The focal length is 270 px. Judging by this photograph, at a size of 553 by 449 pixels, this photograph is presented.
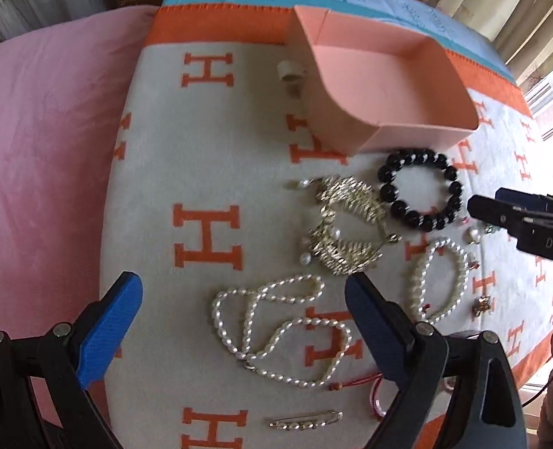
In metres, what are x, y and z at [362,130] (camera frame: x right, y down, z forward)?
(0.061, -0.063, 0.168)

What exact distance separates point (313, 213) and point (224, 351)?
11.6 cm

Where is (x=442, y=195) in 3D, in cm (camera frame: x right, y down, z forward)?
(16.0, -2.3, 21.7)

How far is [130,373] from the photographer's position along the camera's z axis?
149 mm

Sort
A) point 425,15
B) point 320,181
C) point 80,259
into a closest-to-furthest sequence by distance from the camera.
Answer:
point 320,181 → point 80,259 → point 425,15

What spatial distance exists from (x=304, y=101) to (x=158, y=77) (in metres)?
0.132

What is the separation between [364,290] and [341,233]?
9.2 centimetres

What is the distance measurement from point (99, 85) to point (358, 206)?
41.8 centimetres

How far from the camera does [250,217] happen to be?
185 millimetres

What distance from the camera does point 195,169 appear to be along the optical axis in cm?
18.4

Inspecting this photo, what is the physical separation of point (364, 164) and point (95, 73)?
436 mm

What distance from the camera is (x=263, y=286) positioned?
0.174 m

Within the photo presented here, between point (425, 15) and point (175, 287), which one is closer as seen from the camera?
point (175, 287)

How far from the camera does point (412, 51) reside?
0.762 ft

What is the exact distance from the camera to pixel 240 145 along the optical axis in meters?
0.193

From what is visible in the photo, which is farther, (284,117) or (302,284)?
(284,117)

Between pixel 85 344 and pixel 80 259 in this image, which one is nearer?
pixel 85 344

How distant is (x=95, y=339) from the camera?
6.7 cm

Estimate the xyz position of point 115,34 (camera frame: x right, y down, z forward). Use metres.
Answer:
(-0.293, -0.352, 0.331)

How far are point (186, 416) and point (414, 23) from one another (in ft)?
1.789

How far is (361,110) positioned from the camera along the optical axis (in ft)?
0.710

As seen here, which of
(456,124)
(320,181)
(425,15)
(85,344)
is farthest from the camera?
(425,15)

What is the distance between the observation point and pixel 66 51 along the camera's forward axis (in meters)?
0.310
